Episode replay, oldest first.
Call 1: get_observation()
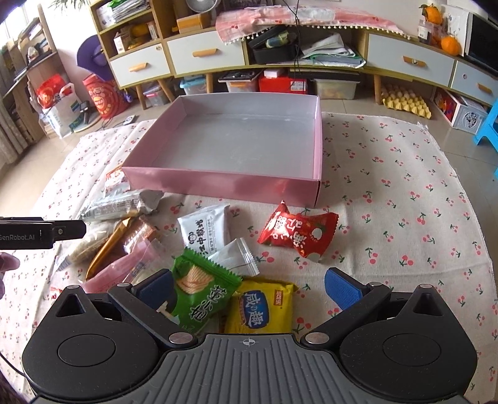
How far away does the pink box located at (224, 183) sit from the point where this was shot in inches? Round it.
In this image, the depth of the pink box located at (224, 183) is roughly 10 inches.
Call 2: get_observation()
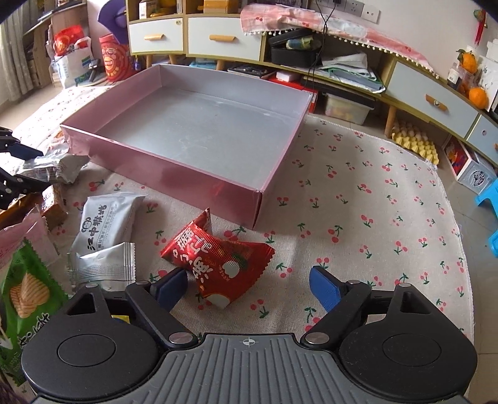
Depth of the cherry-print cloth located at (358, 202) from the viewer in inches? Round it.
The cherry-print cloth located at (358, 202) appears at a camera distance of 8 inches.
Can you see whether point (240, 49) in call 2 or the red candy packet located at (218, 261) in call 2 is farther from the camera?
Comparing point (240, 49) in call 2 with the red candy packet located at (218, 261) in call 2, the object at greater depth is point (240, 49) in call 2.
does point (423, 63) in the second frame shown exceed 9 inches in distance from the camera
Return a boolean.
true
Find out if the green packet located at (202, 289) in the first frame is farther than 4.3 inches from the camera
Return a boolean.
true
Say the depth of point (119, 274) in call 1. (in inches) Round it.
From where the picture was taken, point (119, 274) in call 1 is about 8 inches away.
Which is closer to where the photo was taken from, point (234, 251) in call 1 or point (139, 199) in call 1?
Checking point (234, 251) in call 1 against point (139, 199) in call 1, the one with less depth is point (234, 251) in call 1.
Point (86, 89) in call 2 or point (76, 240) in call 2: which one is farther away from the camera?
Between point (86, 89) in call 2 and point (76, 240) in call 2, the object deeper in the scene is point (86, 89) in call 2.
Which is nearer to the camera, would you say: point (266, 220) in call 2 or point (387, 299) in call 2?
Depth-wise, of point (266, 220) in call 2 and point (387, 299) in call 2, the nearer is point (387, 299) in call 2.
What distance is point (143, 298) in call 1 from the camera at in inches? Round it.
The distance from the camera to point (143, 298) in call 1 is 3 inches.
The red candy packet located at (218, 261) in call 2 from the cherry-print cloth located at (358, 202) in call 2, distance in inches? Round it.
The segment joining the red candy packet located at (218, 261) in call 2 and the cherry-print cloth located at (358, 202) in call 2 has a length of 6 inches.
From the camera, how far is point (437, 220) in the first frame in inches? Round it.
Relative to the camera, point (437, 220) in the first frame sits at a depth of 8 inches.
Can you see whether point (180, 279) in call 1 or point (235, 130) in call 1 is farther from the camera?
From the camera's viewpoint, the farther of point (180, 279) in call 1 and point (235, 130) in call 1 is point (235, 130) in call 1.
